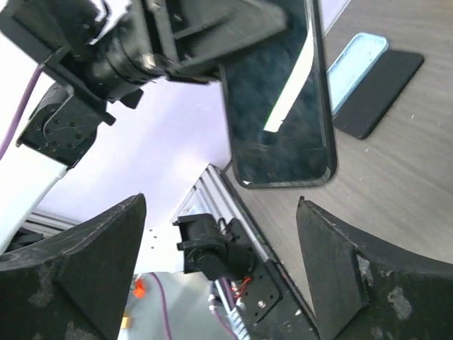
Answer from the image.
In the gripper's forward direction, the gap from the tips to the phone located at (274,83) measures 8.7 cm.
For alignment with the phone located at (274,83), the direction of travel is right.
